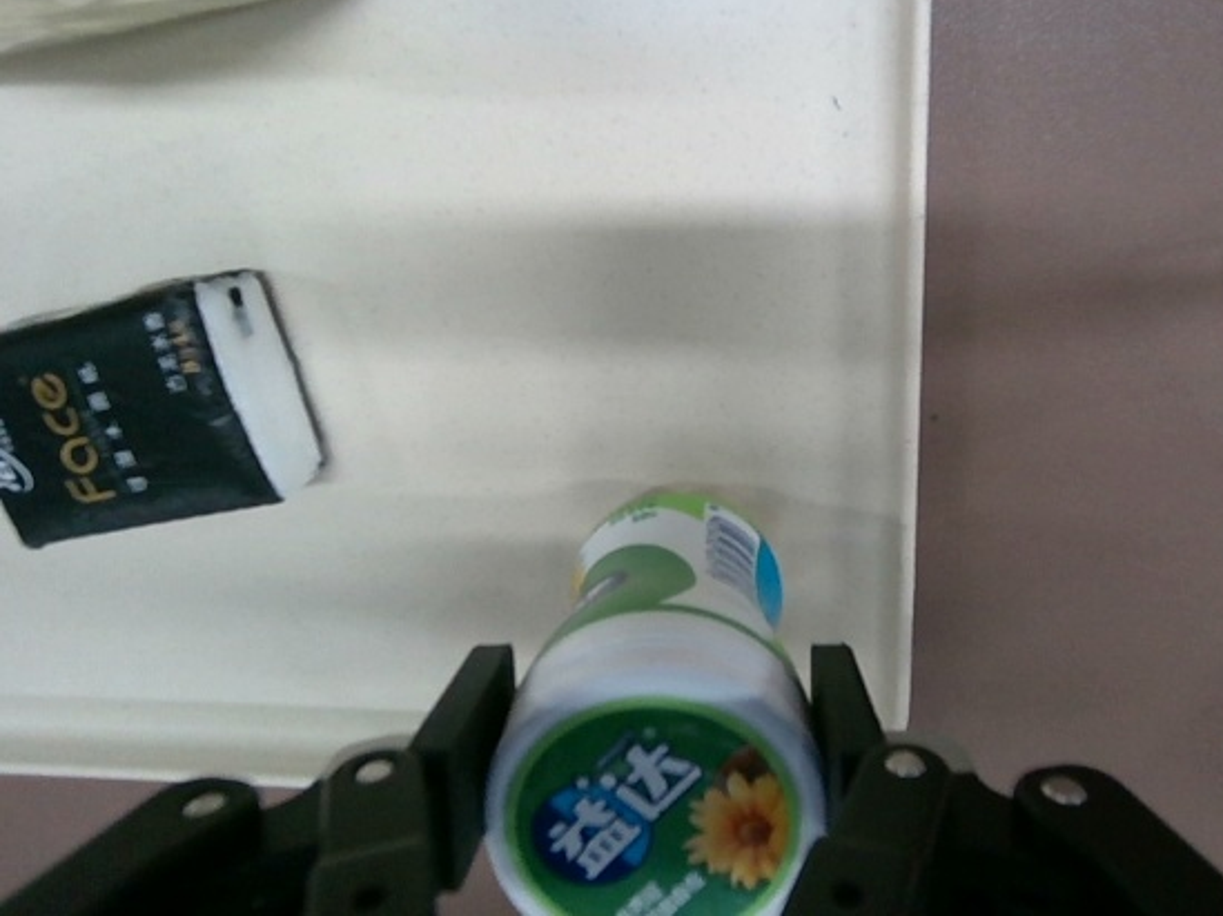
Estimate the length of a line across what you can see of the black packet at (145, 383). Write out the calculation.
Real size ≈ 5.4 cm
Edge pixels: (129, 296), (170, 520)
Apparent size = √((170 - 129)² + (520 - 296)²) = 228 px
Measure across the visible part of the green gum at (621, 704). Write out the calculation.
Real size ≈ 4.5 cm
Edge pixels: (513, 704), (805, 704)
Apparent size = 805 - 513 = 292 px
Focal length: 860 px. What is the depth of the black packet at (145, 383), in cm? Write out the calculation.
Depth = focal length × real size / apparent size = 860 × 5.4 / 228 = 20.4 cm
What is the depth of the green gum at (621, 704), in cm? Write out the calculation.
Depth = focal length × real size / apparent size = 860 × 4.5 / 292 = 13.3 cm
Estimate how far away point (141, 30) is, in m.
0.199
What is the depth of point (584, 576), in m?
0.187
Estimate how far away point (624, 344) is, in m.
0.210
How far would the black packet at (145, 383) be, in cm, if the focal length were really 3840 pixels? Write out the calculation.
Depth = focal length × real size / apparent size = 3840 × 5.4 / 228 = 90.9 cm
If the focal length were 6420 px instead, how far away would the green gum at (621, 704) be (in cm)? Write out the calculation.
Depth = focal length × real size / apparent size = 6420 × 4.5 / 292 = 98.9 cm
